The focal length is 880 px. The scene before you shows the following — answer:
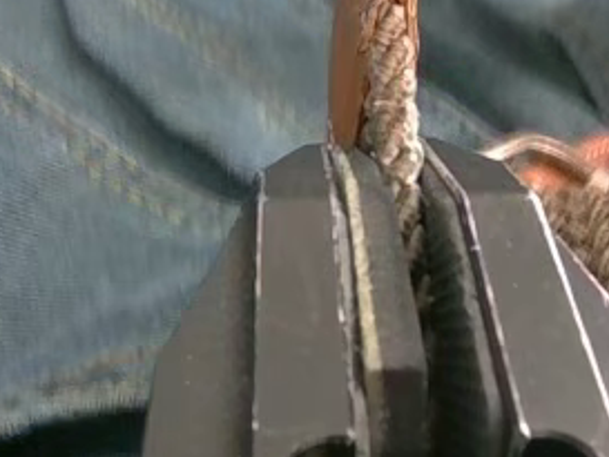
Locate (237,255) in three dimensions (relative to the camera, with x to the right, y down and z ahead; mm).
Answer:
(-5, 2, 72)

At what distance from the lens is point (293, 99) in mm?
215

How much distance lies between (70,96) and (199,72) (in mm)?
32

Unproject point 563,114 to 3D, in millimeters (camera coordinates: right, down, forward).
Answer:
(74, -33, 248)

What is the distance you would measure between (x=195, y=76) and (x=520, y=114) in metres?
0.094

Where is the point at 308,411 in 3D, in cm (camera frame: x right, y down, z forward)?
(0.0, 1.2, 5.8)

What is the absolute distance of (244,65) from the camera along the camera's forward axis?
0.715 feet

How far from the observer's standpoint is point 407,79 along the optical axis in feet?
0.284

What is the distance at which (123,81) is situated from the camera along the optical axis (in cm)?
20.2

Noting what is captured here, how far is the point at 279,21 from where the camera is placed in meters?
0.235

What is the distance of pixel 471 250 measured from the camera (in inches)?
2.70

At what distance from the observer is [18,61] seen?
0.196 metres

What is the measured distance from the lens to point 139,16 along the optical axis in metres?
0.217

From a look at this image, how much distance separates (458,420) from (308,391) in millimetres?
12

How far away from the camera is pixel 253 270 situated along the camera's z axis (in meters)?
0.068

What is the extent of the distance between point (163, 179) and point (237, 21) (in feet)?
0.203
